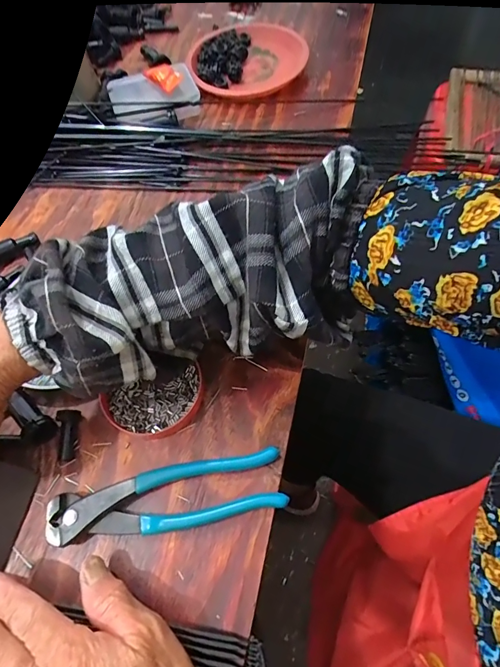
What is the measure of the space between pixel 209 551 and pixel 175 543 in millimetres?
25

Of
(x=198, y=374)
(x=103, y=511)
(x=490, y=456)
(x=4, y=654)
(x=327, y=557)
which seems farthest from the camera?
(x=327, y=557)

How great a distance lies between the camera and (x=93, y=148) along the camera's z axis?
1.461 feet

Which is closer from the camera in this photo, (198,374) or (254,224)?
(254,224)

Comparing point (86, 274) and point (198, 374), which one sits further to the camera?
point (198, 374)

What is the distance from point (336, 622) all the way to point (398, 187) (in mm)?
515

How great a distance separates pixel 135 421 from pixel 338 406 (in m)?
0.282

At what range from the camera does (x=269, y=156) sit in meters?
0.434

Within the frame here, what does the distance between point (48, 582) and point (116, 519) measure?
0.057 metres

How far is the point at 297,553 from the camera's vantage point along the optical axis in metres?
0.918

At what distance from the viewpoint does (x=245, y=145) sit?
1.445 feet

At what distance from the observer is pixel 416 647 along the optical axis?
1.345ft

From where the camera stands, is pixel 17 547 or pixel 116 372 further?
pixel 17 547

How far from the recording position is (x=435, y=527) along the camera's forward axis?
434mm

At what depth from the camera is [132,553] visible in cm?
26.9

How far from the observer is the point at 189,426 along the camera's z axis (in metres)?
0.305

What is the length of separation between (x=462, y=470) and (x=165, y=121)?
1.693ft

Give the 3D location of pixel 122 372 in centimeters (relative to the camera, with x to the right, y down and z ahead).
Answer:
(-7.3, 2.2, 22.4)

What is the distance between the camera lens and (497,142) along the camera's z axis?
78.3 cm

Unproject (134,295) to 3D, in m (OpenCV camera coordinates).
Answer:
(-0.066, -0.022, 0.222)

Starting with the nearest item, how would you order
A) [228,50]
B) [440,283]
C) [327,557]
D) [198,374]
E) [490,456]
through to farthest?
1. [440,283]
2. [198,374]
3. [490,456]
4. [228,50]
5. [327,557]

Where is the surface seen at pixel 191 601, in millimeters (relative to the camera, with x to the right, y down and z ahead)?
(-38, 174, 253)

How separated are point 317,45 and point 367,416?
0.511 metres
